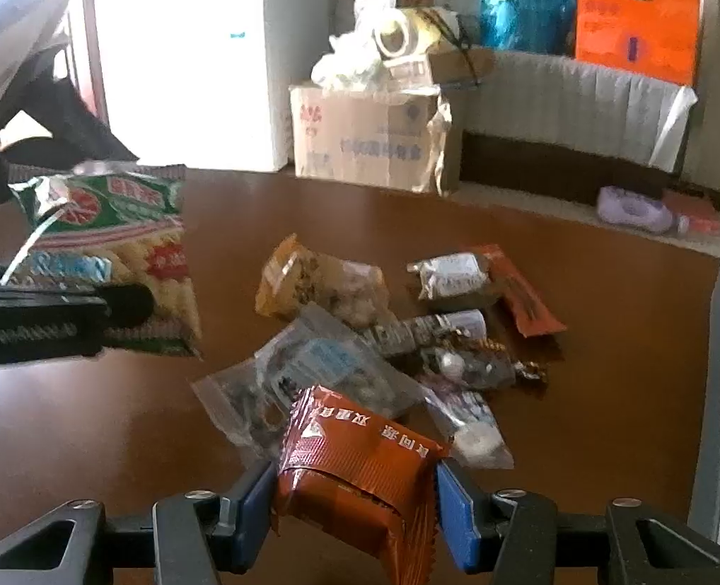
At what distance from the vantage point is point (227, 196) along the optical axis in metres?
0.559

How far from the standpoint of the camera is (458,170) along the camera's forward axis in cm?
185.9

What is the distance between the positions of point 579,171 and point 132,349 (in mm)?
1852

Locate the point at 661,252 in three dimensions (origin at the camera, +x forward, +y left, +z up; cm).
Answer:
(43.7, -28.3, 4.3)

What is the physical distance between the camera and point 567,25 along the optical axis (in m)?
1.628

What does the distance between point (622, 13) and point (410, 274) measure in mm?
1638

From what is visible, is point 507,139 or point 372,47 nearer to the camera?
point 372,47

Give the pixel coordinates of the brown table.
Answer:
[63, 424]

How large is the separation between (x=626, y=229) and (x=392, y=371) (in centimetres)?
163.6

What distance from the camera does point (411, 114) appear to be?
5.006ft

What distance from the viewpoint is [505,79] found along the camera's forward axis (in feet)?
5.643

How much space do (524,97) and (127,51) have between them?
1.652 m

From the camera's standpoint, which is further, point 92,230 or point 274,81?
point 274,81

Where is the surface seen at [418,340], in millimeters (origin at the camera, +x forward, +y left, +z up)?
(304, -34, -28)

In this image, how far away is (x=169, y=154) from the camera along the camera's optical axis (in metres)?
2.204

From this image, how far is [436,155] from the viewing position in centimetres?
148.8

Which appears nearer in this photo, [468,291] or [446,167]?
[468,291]

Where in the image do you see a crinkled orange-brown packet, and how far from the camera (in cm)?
(356, 472), 12.3 cm

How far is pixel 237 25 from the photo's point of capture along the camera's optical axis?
176.7cm
